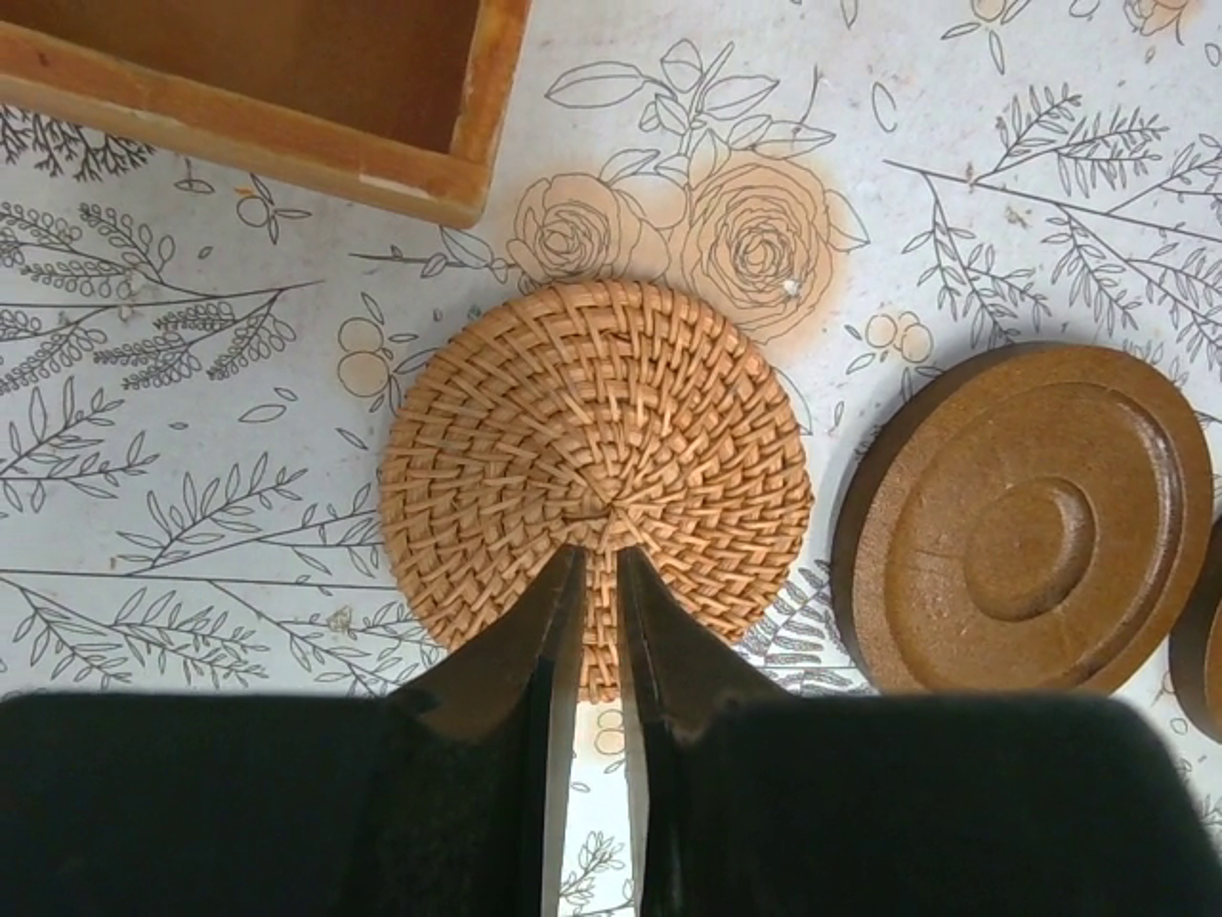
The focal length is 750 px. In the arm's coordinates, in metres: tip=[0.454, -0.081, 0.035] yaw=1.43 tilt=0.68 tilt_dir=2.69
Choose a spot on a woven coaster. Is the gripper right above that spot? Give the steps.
Woven coaster: at (604, 419)
Spot straight below the gripper: (579, 534)
Gap right in the image ≈ 0.006 m
Gap up in the image ≈ 0.026 m
Image right, in the arm's axes = (cos(yaw), sin(yaw)) = (cos(1.43), sin(1.43)) = (0.140, 0.990)
Image up, in the arm's axes = (-sin(yaw), cos(yaw)) = (-0.990, 0.140)
Move = gap right × image right + gap up × image up = 0.006 × (0.140, 0.990) + 0.026 × (-0.990, 0.140) = (-0.025, 0.010) m
Target = tip + move = (0.454, -0.081) + (-0.025, 0.010) = (0.429, -0.071) m
Length of the move = √((-0.025)² + 0.010²) = 0.027 m
Lined up (within 0.02 m)? 0.027 ≥ 0.02, so no
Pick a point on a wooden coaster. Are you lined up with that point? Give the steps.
Wooden coaster: at (1024, 520)
Spot straight below the gripper: (579, 534)
Gap right in the image ≈ 0.119 m
Gap up in the image ≈ -0.004 m
Image right, in the arm's axes = (cos(yaw), sin(yaw)) = (cos(1.43), sin(1.43)) = (0.140, 0.990)
Image up, in the arm's axes = (-sin(yaw), cos(yaw)) = (-0.990, 0.140)
Move = gap right × image right + gap up × image up = 0.119 × (0.140, 0.990) + (-0.004) × (-0.990, 0.140) = (0.021, 0.117) m
Target = tip + move = (0.454, -0.081) + (0.021, 0.117) = (0.475, 0.036) m
Length of the move = √(0.021² + 0.117²) = 0.119 m
Lined up (within 0.02 m)? 0.119 ≥ 0.02, so no
